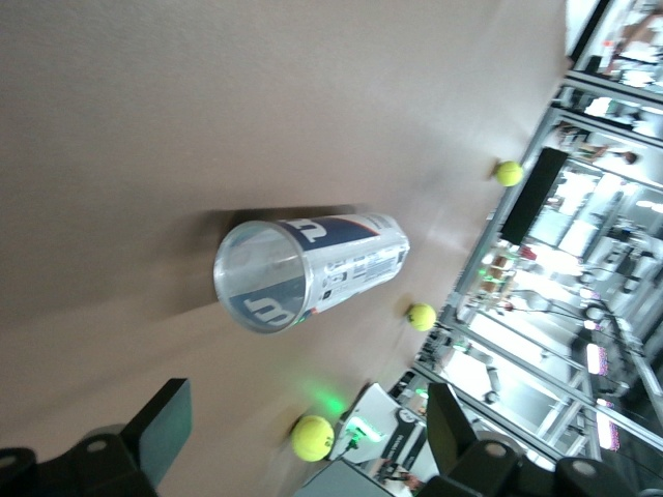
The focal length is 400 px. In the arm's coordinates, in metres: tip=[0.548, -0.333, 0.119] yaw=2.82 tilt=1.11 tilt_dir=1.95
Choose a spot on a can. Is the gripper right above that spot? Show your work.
Can: at (312, 268)
Where the gripper would land: (123, 263)
Error right in the picture ≈ 0.078 m
Error up in the picture ≈ -0.034 m
Picture right, in the arm's axes = (cos(yaw), sin(yaw)) = (cos(2.82), sin(2.82)) = (-0.949, 0.316)
Picture up, in the arm's axes = (-sin(yaw), cos(yaw)) = (-0.316, -0.949)
Move = error right · picture right + error up · picture up = 0.078 · (-0.949, 0.316) + (-0.034) · (-0.316, -0.949) = (-0.063, 0.057) m
Goal = tip + move = (0.548, -0.333) + (-0.063, 0.057) = (0.485, -0.276) m
Distance to move = √((-0.063)² + 0.057²) = 0.085 m
Lined up (within 0.02 m)? 0.085 ≥ 0.02, so no
